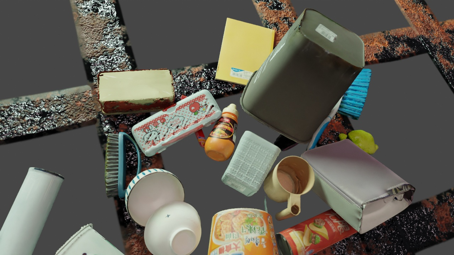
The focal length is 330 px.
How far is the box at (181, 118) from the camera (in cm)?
73.8
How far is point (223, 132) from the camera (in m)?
0.731
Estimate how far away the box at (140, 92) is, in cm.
74.9
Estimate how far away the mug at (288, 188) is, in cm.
70.8
